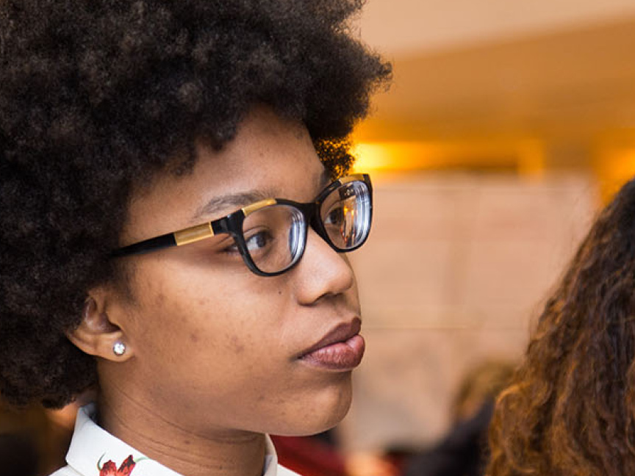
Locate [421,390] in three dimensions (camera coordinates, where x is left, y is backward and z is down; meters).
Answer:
(-0.43, -5.70, 0.64)

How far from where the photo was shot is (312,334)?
124cm

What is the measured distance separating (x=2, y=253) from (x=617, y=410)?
82 cm

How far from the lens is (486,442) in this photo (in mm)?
2084

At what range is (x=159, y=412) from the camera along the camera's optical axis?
4.25 ft

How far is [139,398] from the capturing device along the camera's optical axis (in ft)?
4.28

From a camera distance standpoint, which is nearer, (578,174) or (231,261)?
(231,261)

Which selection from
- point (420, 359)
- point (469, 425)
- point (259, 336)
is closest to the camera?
point (259, 336)

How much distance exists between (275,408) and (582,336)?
648mm

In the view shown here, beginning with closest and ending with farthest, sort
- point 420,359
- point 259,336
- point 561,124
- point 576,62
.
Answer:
1. point 259,336
2. point 420,359
3. point 576,62
4. point 561,124

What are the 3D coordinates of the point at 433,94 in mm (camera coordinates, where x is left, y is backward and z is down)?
(-699, -8268, -866)

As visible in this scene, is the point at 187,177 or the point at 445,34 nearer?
the point at 187,177

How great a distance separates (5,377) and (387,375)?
433cm

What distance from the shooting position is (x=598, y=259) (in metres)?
1.79

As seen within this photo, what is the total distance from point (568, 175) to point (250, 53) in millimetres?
9078

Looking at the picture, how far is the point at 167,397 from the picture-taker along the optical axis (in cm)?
127

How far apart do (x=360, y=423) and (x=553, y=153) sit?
5182 millimetres

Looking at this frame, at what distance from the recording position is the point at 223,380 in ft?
4.06

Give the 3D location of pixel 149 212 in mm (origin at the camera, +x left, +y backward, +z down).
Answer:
(155, -1260, -23)

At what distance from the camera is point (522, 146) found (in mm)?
10746

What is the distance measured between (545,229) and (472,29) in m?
1.16

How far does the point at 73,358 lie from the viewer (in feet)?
4.50

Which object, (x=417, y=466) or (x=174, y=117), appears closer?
(x=174, y=117)
